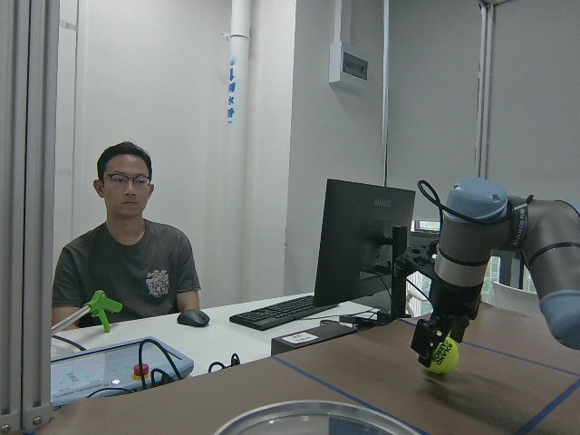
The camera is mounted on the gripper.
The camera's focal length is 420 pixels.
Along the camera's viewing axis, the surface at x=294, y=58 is 7.8 ft out.
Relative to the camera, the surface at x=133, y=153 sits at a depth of 4.8 ft.
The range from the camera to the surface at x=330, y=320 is 4.1 ft.
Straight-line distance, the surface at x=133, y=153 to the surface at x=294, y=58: 4.2 ft.
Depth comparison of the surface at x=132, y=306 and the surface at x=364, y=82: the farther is the surface at x=364, y=82.
